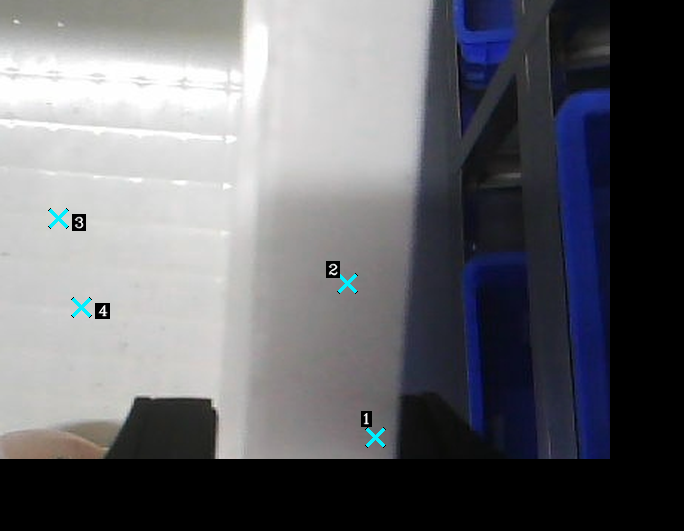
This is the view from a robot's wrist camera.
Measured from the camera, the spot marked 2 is 7 cm away.
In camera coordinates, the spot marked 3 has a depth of 30 cm.
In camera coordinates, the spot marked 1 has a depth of 7 cm.
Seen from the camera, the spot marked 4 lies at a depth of 30 cm.
